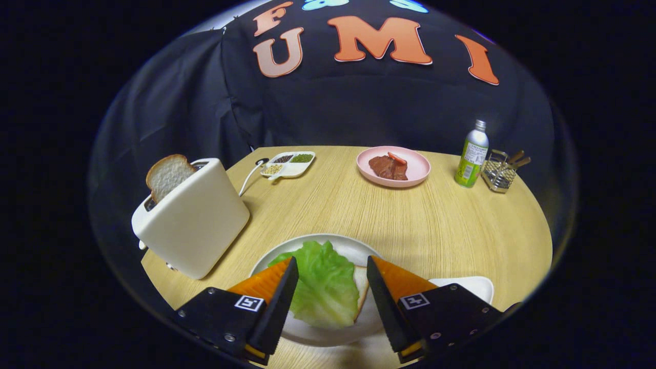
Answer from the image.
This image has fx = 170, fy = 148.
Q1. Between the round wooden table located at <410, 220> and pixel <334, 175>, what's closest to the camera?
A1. The round wooden table located at <410, 220>

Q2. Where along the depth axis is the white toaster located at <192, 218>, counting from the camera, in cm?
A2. 18.6 cm

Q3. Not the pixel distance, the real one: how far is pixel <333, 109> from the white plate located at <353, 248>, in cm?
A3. 63.4 cm

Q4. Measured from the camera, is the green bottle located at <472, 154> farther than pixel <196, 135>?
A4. No

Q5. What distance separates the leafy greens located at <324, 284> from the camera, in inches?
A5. 7.1 in

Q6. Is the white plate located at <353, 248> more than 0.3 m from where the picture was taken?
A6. No

